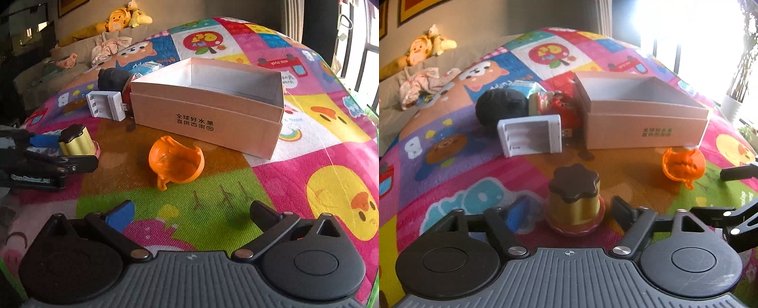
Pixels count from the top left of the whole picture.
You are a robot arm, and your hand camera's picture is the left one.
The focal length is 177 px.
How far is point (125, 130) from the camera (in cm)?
24.7
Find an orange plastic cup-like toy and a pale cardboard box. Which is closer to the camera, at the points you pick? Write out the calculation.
Orange plastic cup-like toy: pixel (176, 163), depth: about 17.6 cm
Pale cardboard box: pixel (213, 122), depth: about 19.9 cm
Comparison: 17.6 < 19.9
Closer: orange plastic cup-like toy
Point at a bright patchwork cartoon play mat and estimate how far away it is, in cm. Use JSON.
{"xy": [307, 147], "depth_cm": 21.2}
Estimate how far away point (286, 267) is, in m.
0.044
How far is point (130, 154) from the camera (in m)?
0.207
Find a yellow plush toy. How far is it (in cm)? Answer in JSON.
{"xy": [118, 20], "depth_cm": 112.9}
